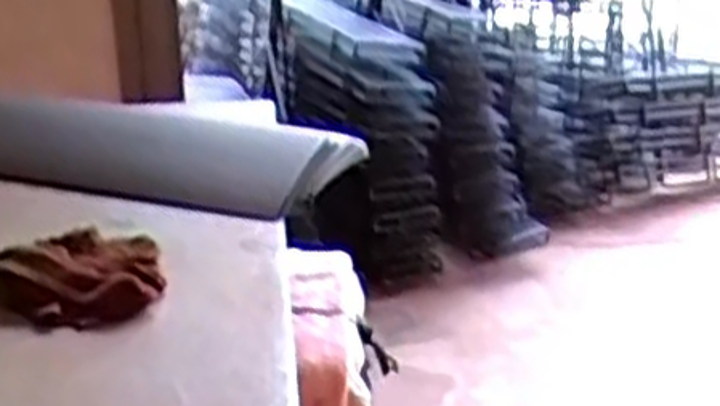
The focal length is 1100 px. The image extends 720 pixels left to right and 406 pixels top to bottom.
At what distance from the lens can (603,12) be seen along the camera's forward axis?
216.9 cm

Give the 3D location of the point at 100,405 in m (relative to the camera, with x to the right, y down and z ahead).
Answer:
(-0.189, 0.148, 0.811)

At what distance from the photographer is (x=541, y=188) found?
219.2 centimetres

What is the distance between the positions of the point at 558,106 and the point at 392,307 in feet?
1.806

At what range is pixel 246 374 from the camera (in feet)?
2.743

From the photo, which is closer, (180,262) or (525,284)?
(180,262)

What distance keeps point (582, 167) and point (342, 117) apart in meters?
0.571

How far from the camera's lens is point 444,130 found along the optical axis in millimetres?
1892

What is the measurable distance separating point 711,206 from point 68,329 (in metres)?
1.779

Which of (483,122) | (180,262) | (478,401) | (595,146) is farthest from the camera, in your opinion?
(595,146)

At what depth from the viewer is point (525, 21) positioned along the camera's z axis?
217.7 centimetres

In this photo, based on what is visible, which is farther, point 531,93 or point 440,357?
point 531,93

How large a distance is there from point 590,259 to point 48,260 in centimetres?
134.0

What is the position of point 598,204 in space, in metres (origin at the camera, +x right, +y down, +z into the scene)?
(0.493, 0.003, 2.246)

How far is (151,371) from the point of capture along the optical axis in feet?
2.791

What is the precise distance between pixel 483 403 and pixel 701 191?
89.3 cm

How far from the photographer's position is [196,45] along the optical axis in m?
2.545

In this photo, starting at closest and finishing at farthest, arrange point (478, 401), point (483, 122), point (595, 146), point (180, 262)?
1. point (180, 262)
2. point (478, 401)
3. point (483, 122)
4. point (595, 146)

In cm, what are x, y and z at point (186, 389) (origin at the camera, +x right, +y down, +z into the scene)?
(-12.8, 13.8, 82.3)

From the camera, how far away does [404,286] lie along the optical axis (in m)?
2.012

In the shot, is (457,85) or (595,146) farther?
(595,146)

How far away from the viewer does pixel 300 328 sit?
110.9 cm

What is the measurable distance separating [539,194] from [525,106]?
205 millimetres
